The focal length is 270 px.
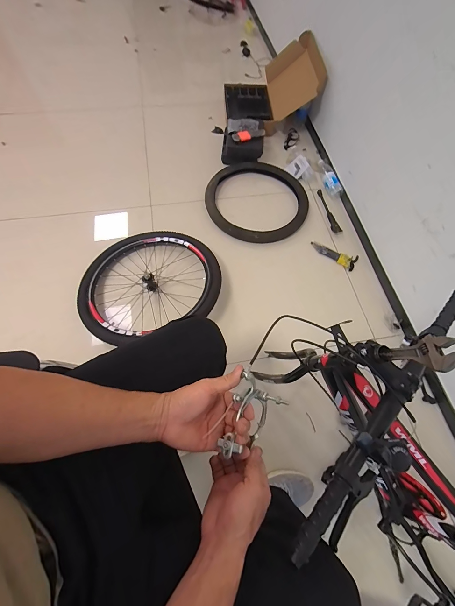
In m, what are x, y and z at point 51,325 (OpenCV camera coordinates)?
(-0.773, 0.099, 1.203)

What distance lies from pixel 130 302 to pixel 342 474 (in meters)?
0.862

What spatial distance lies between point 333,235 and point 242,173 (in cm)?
52.5

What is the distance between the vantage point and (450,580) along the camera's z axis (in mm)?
751

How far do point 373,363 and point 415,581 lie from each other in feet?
2.659

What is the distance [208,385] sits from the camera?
392mm

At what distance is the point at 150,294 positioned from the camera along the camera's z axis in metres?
1.051

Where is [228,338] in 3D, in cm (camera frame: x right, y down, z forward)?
(0.4, 13.0, 101.1)

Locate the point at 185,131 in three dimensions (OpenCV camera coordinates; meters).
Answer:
(-0.236, -0.956, 1.534)

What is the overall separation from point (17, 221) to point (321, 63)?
1648 millimetres

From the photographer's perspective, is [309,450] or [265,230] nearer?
[309,450]

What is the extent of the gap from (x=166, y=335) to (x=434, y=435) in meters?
0.950

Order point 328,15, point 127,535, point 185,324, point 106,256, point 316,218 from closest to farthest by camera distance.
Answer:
1. point 127,535
2. point 185,324
3. point 106,256
4. point 316,218
5. point 328,15

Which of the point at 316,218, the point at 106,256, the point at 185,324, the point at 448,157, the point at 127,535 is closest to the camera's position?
the point at 127,535

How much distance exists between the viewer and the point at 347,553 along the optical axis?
92.8cm

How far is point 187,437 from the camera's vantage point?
387mm

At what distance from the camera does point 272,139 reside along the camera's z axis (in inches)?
58.89

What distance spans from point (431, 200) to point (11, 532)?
119.1 cm

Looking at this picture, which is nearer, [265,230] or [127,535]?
[127,535]

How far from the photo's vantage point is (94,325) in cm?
96.6

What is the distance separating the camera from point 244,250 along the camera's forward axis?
1170 mm

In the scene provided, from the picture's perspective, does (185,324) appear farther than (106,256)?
No

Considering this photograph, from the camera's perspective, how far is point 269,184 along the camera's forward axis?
130.4cm
